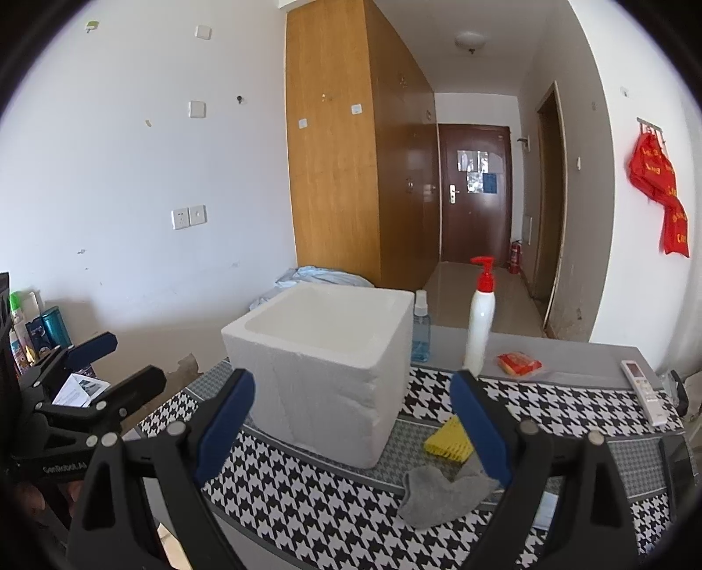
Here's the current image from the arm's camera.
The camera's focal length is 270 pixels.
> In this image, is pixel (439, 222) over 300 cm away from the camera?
yes
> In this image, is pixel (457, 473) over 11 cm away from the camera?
yes
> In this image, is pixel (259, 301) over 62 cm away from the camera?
yes
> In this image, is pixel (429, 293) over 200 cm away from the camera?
yes
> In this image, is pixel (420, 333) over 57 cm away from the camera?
no
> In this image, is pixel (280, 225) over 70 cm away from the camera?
yes
